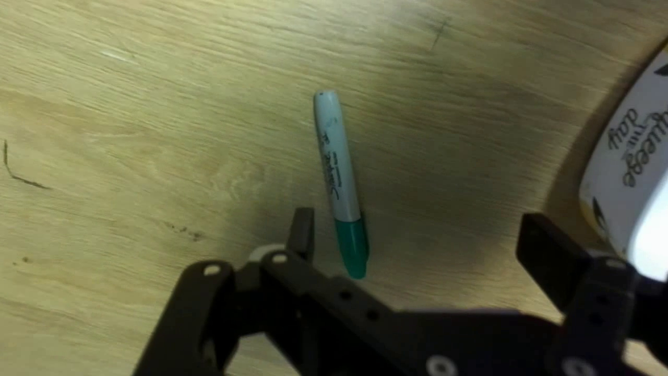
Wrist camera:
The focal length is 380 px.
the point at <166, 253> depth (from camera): 29 cm
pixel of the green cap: <352, 248>
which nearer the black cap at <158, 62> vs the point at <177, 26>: no black cap in view
